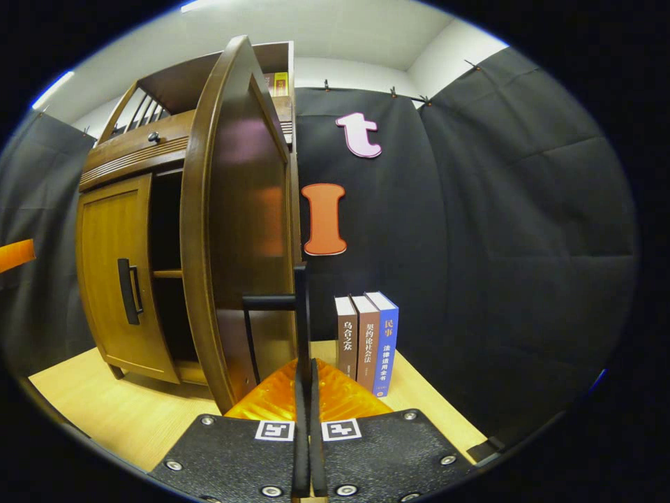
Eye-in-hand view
Prompt: Give the 3D distance separating pixel column 149, row 318 and pixel column 148, row 276.
Response: About 4.2 inches apart.

Prompt: Give the 3D distance separating pixel column 347, row 251 and pixel column 180, row 137.
Response: About 29.3 inches apart.

Prompt: Give the 3D distance separating pixel column 323, row 237 and pixel column 153, row 302.
Response: About 26.5 inches apart.

Prompt: Pixel column 445, row 191 or pixel column 148, row 276, farther from camera?
Response: Probably pixel column 445, row 191.

Prompt: Compute the depth of pixel column 347, row 251 in camera coordinates.
Response: Its depth is about 36.0 inches.

Prompt: What's nearer the camera in this picture, pixel column 153, row 302 or pixel column 323, row 237?
Response: Looks like pixel column 153, row 302.

Prompt: Report the depth value at pixel column 149, row 318.
Response: 12.6 inches.

